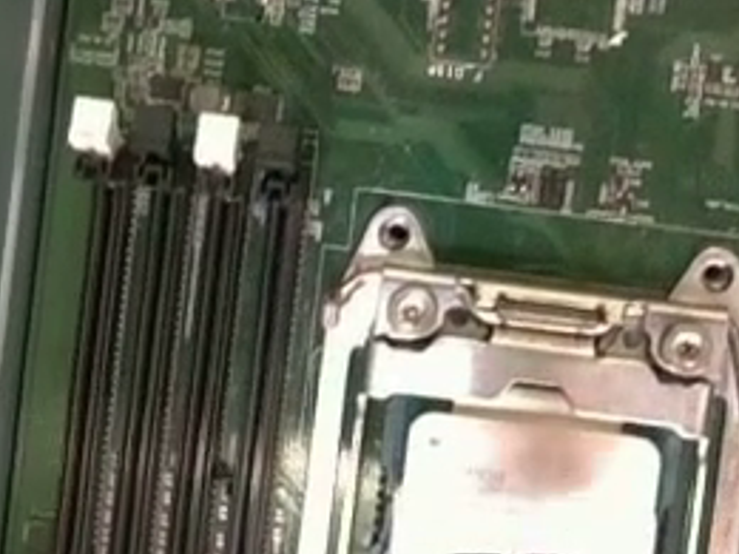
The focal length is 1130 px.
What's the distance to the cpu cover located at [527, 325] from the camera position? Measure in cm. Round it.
19 cm
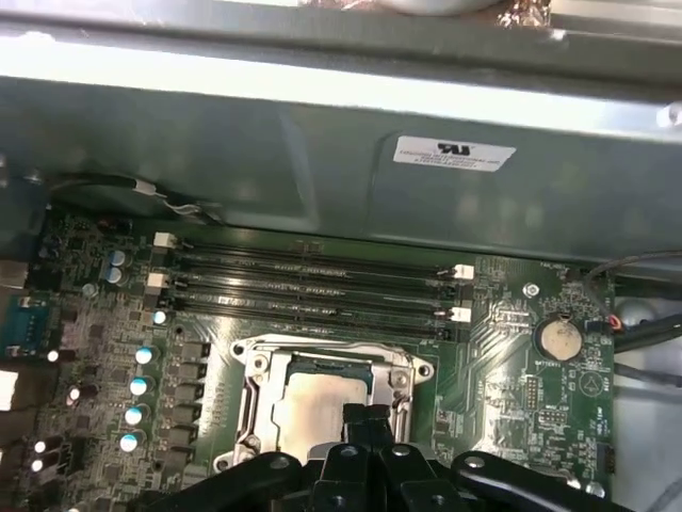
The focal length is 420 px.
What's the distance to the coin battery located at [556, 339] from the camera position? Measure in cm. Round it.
21 cm
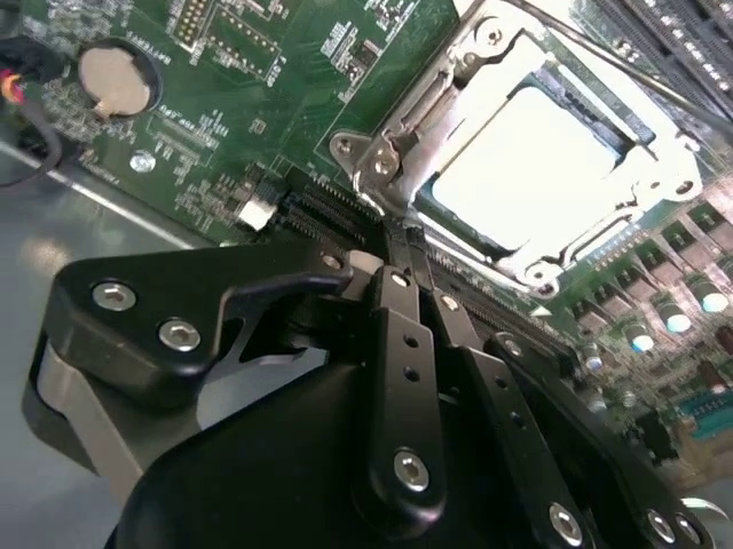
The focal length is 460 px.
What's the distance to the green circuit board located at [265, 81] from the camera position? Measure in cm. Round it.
13 cm
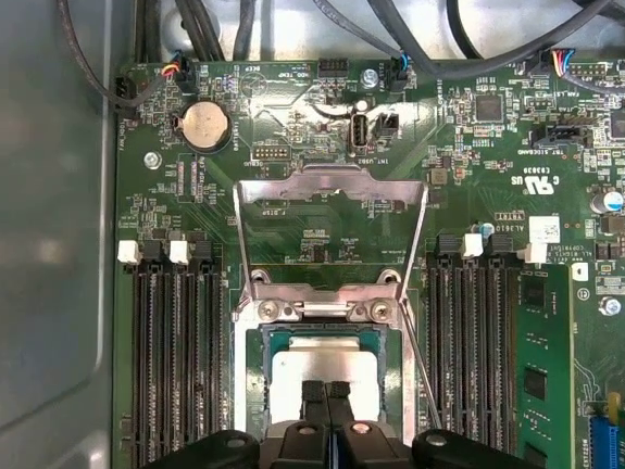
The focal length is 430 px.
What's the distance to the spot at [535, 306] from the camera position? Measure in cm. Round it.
16 cm
